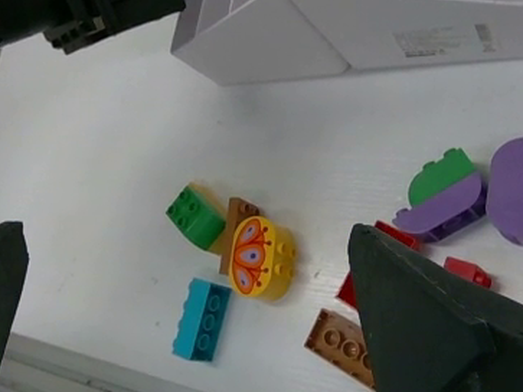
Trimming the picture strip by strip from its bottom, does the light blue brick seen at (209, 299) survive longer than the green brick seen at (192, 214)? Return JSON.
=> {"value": "no"}
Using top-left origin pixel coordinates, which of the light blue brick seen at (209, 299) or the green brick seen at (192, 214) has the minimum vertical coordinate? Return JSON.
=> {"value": "the green brick"}
